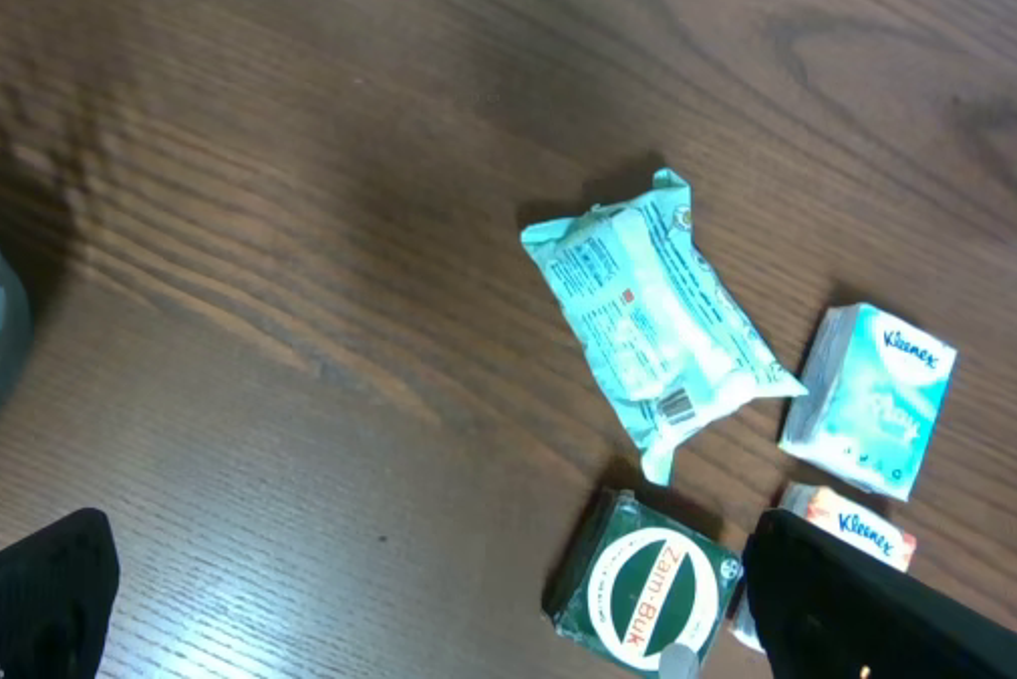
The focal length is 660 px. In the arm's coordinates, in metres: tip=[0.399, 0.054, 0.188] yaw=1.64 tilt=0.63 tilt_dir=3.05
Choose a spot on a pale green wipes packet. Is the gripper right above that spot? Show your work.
Pale green wipes packet: at (683, 363)
Where the gripper would land: (369, 466)
Error right in the picture ≈ 0.127 m
Error up in the picture ≈ 0.044 m
Picture right, in the arm's axes = (cos(yaw), sin(yaw)) = (cos(1.64), sin(1.64)) = (-0.069, 0.998)
Picture up, in the arm's axes = (-sin(yaw), cos(yaw)) = (-0.998, -0.069)
Move = error right × picture right + error up × picture up = 0.127 × (-0.069, 0.998) + 0.044 × (-0.998, -0.069) = (-0.053, 0.124) m
Goal = tip + move = (0.399, 0.054) + (-0.053, 0.124) = (0.346, 0.178) m
Distance to move = √((-0.053)² + 0.124²) = 0.135 m
Lined up (within 0.02 m)? 0.135 ≥ 0.02, so no
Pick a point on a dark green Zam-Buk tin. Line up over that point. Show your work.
Dark green Zam-Buk tin: at (647, 581)
Where the gripper would land: (369, 466)
Error right in the picture ≈ 0.114 m
Error up in the picture ≈ -0.044 m
Picture right, in the arm's axes = (cos(yaw), sin(yaw)) = (cos(1.64), sin(1.64)) = (-0.069, 0.998)
Picture up, in the arm's axes = (-sin(yaw), cos(yaw)) = (-0.998, -0.069)
Move = error right × picture right + error up × picture up = 0.114 × (-0.069, 0.998) + (-0.044) × (-0.998, -0.069) = (0.036, 0.117) m
Goal = tip + move = (0.399, 0.054) + (0.036, 0.117) = (0.435, 0.171) m
Distance to move = √(0.036² + 0.117²) = 0.122 m
Already lined up (within 0.02 m)? 0.122 ≥ 0.02, so no
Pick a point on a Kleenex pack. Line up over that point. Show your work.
Kleenex pack: at (879, 365)
Where the gripper would land: (369, 466)
Error right in the picture ≈ 0.221 m
Error up in the picture ≈ 0.046 m
Picture right, in the arm's axes = (cos(yaw), sin(yaw)) = (cos(1.64), sin(1.64)) = (-0.069, 0.998)
Picture up, in the arm's axes = (-sin(yaw), cos(yaw)) = (-0.998, -0.069)
Move = error right × picture right + error up × picture up = 0.221 × (-0.069, 0.998) + 0.046 × (-0.998, -0.069) = (-0.061, 0.217) m
Goal = tip + move = (0.399, 0.054) + (-0.061, 0.217) = (0.338, 0.271) m
Distance to move = √((-0.061)² + 0.217²) = 0.225 m
Already lined up (within 0.02 m)? 0.225 ≥ 0.02, so no
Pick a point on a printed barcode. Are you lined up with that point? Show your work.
Printed barcode: at (673, 405)
Where the gripper would land: (369, 466)
Error right in the picture ≈ 0.124 m
Error up in the picture ≈ 0.027 m
Picture right, in the arm's axes = (cos(yaw), sin(yaw)) = (cos(1.64), sin(1.64)) = (-0.069, 0.998)
Picture up, in the arm's axes = (-sin(yaw), cos(yaw)) = (-0.998, -0.069)
Move = error right × picture right + error up × picture up = 0.124 × (-0.069, 0.998) + 0.027 × (-0.998, -0.069) = (-0.036, 0.122) m
Goal = tip + move = (0.399, 0.054) + (-0.036, 0.122) = (0.363, 0.176) m
Distance to move = √((-0.036)² + 0.122²) = 0.127 m
Lined up (within 0.02 m)? 0.127 ≥ 0.02, so no
